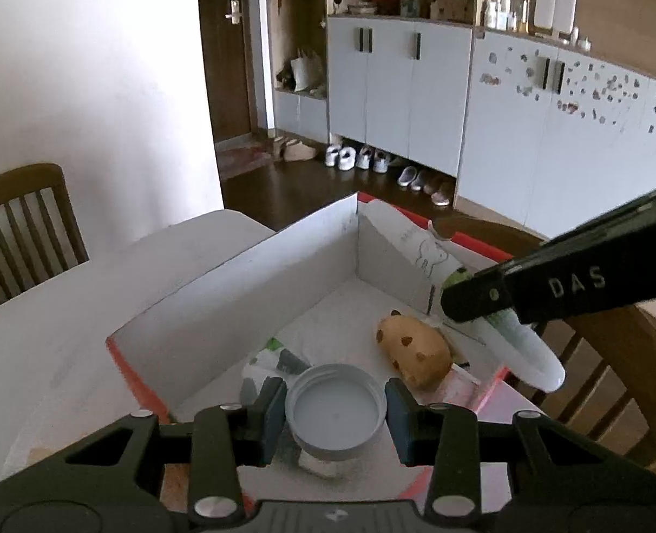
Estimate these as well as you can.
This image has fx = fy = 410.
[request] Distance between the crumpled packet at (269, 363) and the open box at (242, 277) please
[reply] Roughly 0.074m.
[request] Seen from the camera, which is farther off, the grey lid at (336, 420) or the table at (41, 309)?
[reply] The table is further away.
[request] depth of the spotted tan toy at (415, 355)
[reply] Somewhere near 0.310m.
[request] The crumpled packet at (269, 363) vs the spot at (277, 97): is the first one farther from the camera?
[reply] No.
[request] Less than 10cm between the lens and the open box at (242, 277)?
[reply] No.
